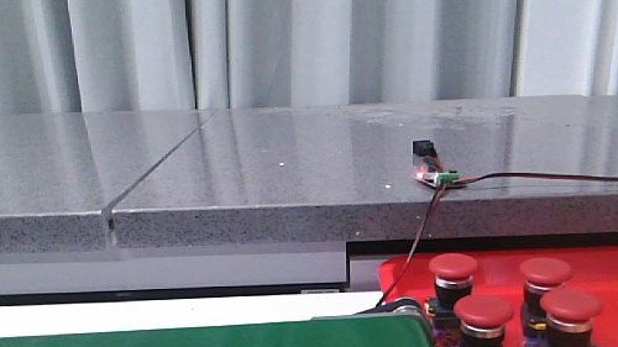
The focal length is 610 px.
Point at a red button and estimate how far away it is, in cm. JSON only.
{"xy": [487, 311], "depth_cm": 39.5}
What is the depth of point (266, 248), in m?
0.59
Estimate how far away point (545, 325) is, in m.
0.45
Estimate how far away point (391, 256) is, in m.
0.60
